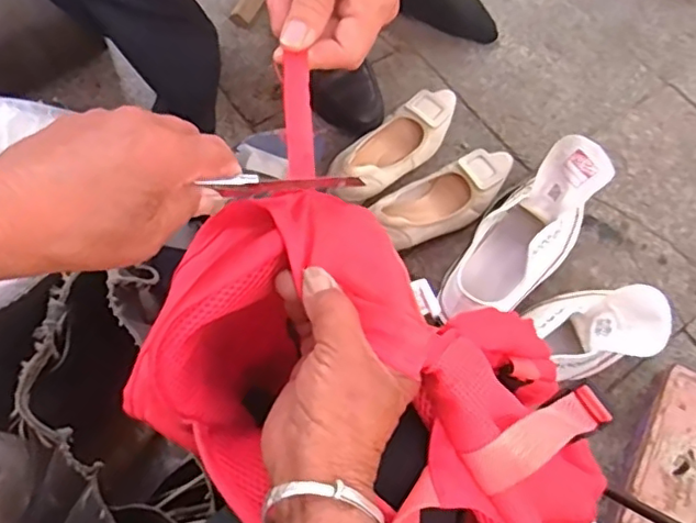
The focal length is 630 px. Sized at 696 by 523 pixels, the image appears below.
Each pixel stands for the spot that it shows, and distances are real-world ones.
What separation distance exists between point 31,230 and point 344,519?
17.8cm

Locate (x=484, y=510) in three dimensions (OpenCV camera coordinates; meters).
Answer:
(0.071, 0.130, 0.330)

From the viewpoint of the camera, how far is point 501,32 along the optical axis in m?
1.001

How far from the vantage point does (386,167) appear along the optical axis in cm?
85.3

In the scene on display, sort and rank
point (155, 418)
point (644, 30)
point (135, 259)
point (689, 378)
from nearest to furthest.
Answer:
point (135, 259) → point (155, 418) → point (689, 378) → point (644, 30)

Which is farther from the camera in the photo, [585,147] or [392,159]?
[392,159]

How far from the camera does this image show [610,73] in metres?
0.974

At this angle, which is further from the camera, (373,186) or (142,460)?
(373,186)

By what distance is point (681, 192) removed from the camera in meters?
0.889

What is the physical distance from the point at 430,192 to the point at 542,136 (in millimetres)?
205

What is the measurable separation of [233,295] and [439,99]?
0.625 meters

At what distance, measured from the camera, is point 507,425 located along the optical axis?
0.342m

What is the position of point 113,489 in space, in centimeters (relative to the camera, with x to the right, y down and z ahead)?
(-23.4, 22.7, 63.1)

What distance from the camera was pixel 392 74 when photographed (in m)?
0.959

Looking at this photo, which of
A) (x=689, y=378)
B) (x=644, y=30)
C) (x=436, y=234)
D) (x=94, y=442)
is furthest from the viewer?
(x=644, y=30)

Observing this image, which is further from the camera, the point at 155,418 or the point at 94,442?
the point at 94,442

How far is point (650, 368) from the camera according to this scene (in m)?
0.775

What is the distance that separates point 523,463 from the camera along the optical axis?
1.072 feet

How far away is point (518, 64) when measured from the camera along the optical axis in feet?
3.209

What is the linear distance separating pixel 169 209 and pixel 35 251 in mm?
64

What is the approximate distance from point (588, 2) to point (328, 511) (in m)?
1.005

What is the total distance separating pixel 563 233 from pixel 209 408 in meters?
0.539

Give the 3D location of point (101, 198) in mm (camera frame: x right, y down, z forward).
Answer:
(-102, -26, 262)
